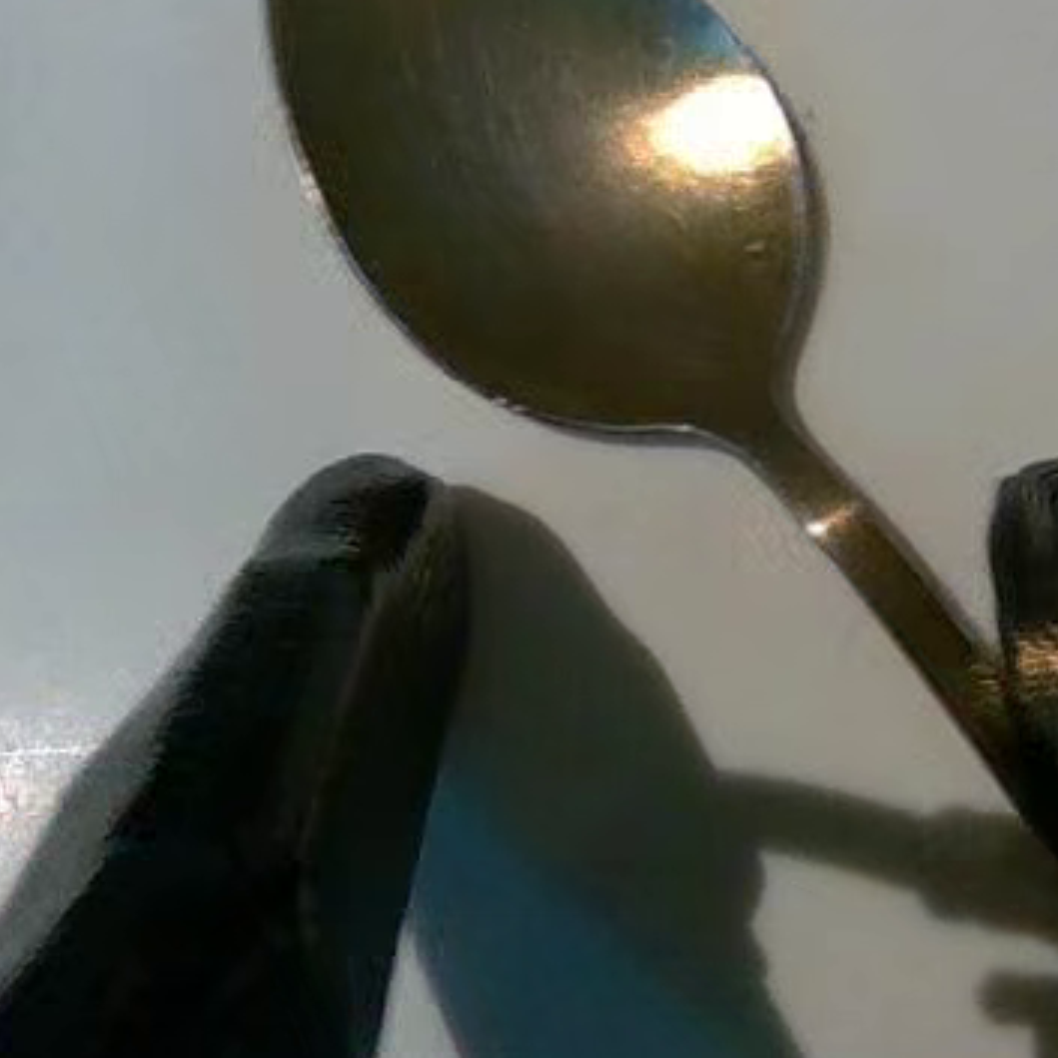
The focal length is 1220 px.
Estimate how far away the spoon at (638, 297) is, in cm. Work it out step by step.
Real size ≈ 3.8 cm
Edge pixels: (523, 413), (803, 133)
Size in the image = √((803 − 523)² + (413 − 133)²) = 396 px
Distance from the camera = focal length × real size / size in the image = 1220 × 3.8 / 396 = 11.7 cm
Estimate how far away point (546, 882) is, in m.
0.093
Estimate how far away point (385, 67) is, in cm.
11.5
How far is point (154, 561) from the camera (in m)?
0.100
